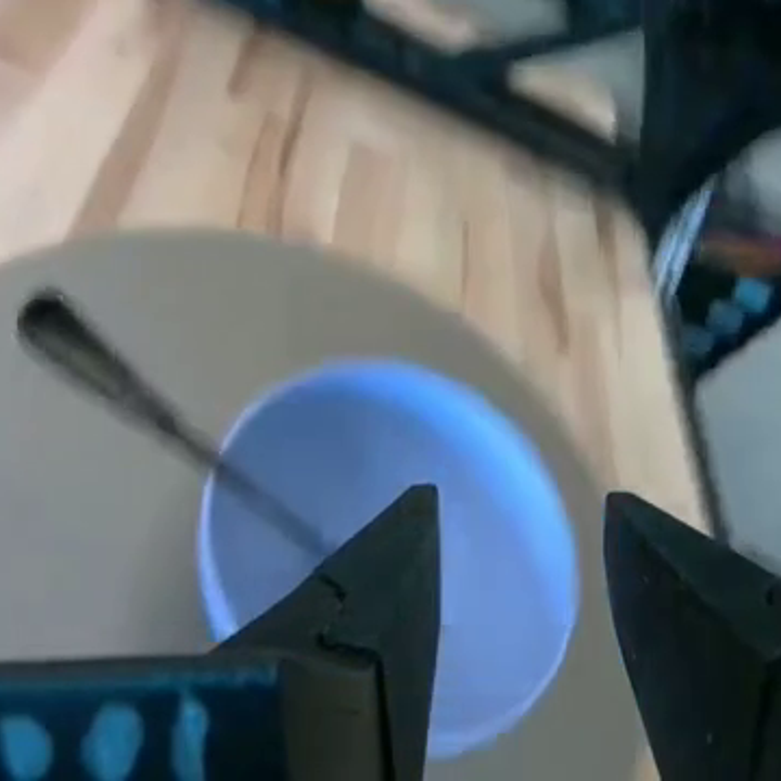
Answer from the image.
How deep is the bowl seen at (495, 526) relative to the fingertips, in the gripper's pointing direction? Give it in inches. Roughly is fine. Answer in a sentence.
Counting only the direction the gripper points, the bowl seen at (495, 526) is ahead of the jaw tips by 7 in.

